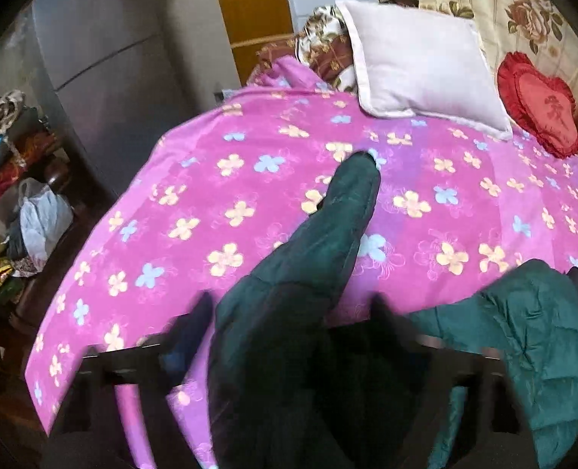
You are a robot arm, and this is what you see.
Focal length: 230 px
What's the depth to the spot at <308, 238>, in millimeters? about 104mm
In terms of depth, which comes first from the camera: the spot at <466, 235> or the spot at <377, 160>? the spot at <466, 235>
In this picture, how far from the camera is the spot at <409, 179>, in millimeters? about 268mm
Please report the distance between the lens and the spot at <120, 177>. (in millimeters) about 789mm
